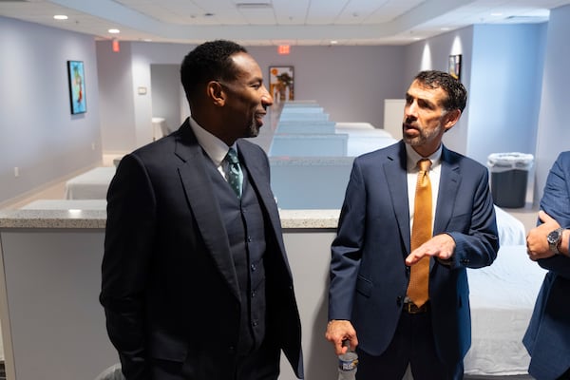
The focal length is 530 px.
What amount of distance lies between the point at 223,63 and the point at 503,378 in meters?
1.83

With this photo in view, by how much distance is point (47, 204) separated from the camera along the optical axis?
405cm

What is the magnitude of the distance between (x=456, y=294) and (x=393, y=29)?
10286mm

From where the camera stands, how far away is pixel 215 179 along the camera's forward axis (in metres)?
1.33

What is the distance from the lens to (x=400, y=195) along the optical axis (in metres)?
1.53

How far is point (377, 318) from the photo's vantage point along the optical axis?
1.54 m

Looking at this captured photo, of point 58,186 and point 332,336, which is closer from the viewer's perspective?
point 332,336

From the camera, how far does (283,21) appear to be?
431 inches

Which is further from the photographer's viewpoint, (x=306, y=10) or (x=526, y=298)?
(x=306, y=10)

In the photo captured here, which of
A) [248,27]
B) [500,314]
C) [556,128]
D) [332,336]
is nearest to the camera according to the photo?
[332,336]

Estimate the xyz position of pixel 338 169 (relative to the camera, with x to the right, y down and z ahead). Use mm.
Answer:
(372, -141, 3688)

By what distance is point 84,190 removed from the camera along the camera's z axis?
570 cm

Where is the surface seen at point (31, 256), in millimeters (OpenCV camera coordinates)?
(-951, 252, 2000)

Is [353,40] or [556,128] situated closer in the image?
[556,128]

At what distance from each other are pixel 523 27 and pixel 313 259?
7.57 metres

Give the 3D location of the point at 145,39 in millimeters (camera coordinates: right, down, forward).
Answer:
(-3094, -3347, 11836)

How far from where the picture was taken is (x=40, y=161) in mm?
8320

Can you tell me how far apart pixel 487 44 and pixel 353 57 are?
7202 millimetres

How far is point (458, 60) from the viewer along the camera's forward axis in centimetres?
906

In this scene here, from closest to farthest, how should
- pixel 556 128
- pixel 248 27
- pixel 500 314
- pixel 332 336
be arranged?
pixel 332 336
pixel 500 314
pixel 556 128
pixel 248 27

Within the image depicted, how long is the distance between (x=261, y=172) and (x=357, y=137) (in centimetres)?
649

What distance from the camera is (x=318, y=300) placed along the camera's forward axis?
2.04m

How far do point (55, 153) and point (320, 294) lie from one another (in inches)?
315
